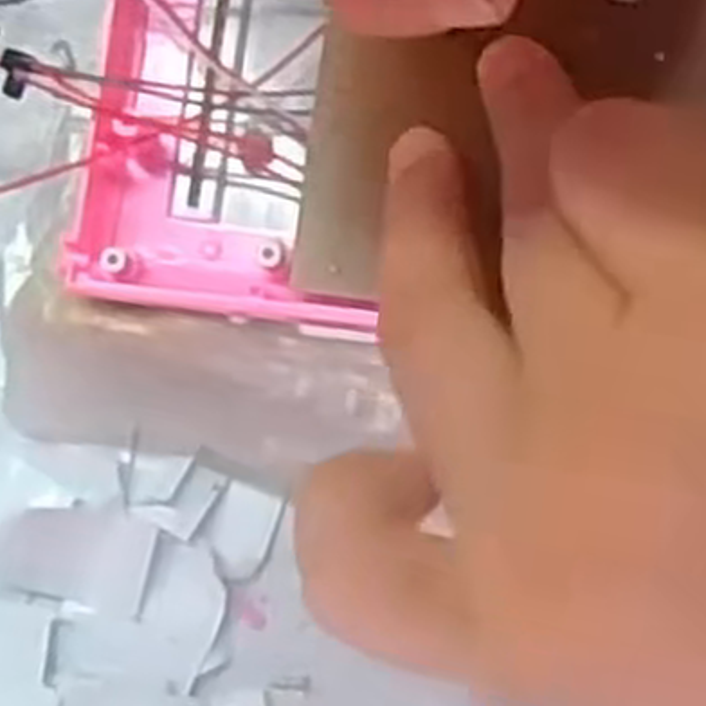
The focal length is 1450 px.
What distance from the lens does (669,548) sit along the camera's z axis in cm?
18.9

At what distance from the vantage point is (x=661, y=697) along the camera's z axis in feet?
0.653

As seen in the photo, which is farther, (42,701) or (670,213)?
(42,701)

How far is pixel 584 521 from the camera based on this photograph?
0.634ft

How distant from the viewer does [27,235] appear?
0.283m

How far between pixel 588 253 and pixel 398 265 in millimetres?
36

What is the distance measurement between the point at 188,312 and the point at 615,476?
0.101m

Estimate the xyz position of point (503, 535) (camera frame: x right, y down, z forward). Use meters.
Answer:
(0.021, 0.026, 0.205)

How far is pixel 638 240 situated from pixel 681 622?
5.1 cm

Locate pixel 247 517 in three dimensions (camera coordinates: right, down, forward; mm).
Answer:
(-21, 33, 295)

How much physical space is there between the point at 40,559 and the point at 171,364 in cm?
5.2

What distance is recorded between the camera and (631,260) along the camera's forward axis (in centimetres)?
19.7

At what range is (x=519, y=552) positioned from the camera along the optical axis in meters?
0.201

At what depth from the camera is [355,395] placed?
266 mm

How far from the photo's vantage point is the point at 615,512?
0.191 m

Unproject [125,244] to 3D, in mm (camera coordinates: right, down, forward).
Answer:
(-43, -21, 274)

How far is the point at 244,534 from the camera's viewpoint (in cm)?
29.4

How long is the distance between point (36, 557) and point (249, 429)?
0.055 meters

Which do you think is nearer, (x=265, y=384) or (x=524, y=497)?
(x=524, y=497)

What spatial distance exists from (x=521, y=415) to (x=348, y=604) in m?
0.037

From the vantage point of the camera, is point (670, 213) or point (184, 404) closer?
point (670, 213)
